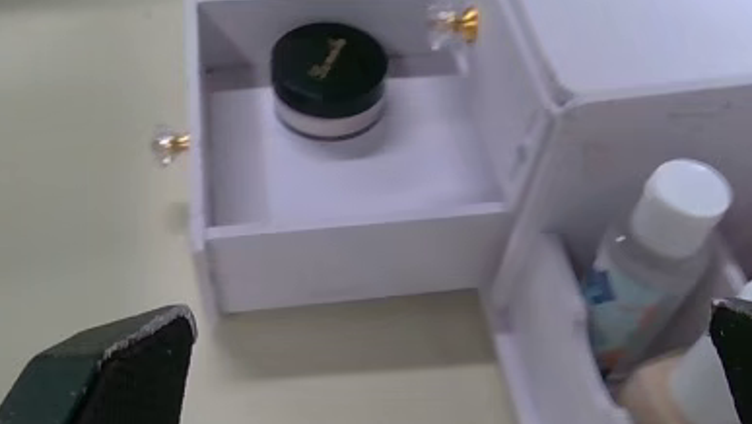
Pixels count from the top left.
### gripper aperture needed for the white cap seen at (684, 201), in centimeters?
Probably around 2 cm.

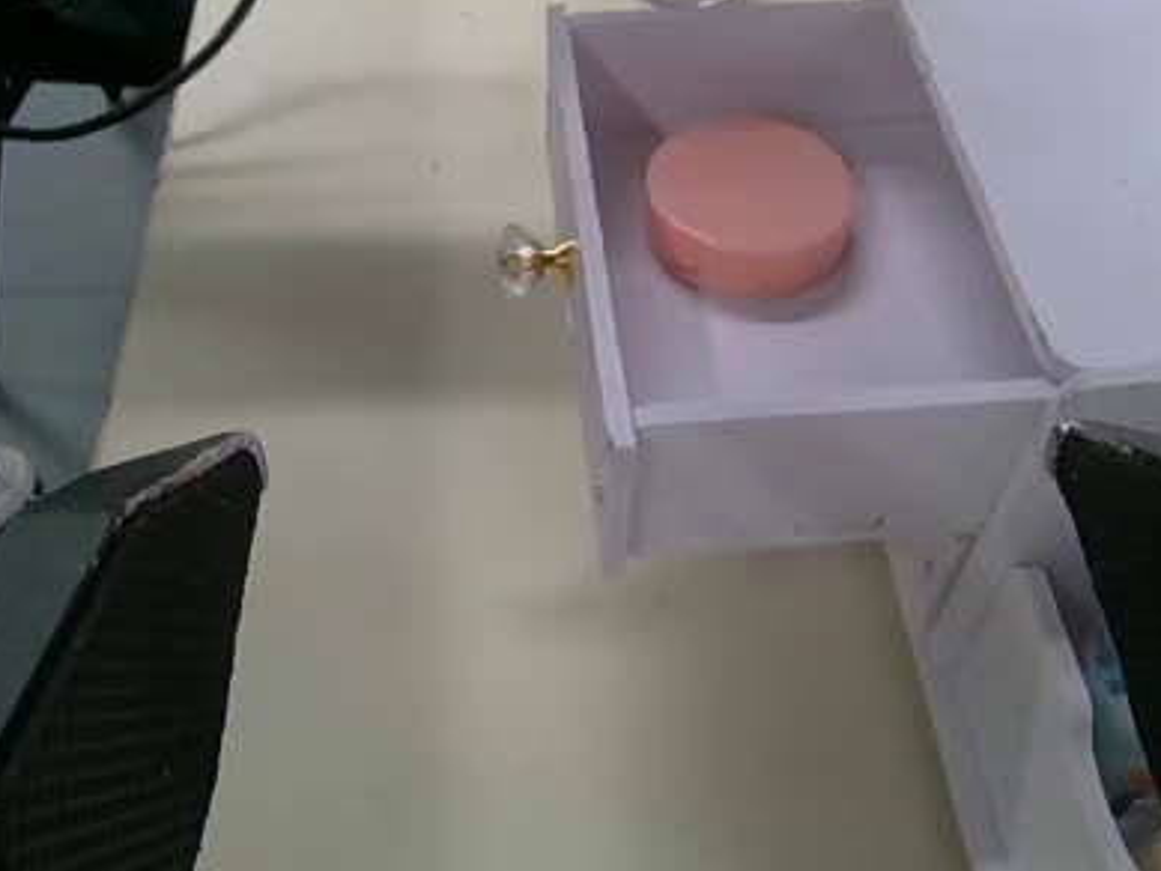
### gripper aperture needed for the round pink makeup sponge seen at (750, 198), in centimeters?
Probably around 5 cm.

